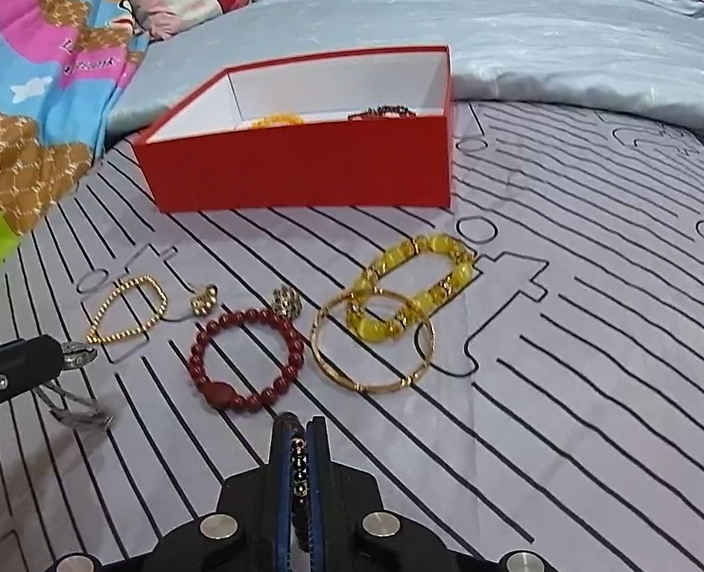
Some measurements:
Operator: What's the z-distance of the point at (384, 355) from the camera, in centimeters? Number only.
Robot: 21.9
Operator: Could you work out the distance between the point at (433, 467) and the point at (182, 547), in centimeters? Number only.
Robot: 13.0
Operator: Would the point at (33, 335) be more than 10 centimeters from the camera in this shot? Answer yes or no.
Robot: Yes
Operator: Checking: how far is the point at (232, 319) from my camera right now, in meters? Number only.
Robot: 0.245
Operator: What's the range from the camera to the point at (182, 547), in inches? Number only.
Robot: 2.5
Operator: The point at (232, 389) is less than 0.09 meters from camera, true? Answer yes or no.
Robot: No
